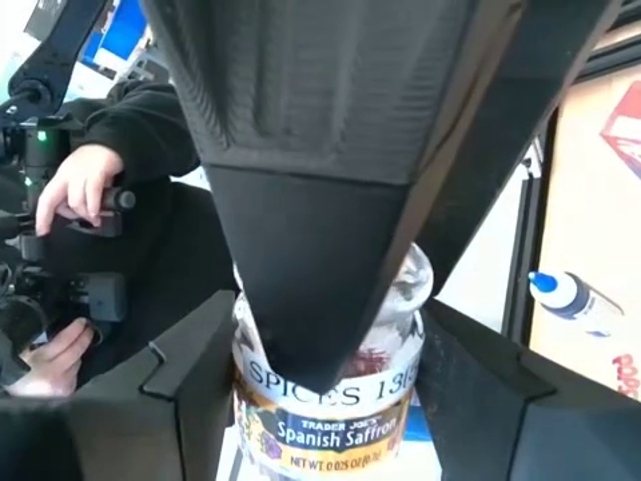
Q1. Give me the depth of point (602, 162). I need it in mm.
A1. 445

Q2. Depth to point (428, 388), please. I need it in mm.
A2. 93

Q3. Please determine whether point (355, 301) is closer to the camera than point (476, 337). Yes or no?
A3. Yes

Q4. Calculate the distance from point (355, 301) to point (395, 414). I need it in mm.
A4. 38

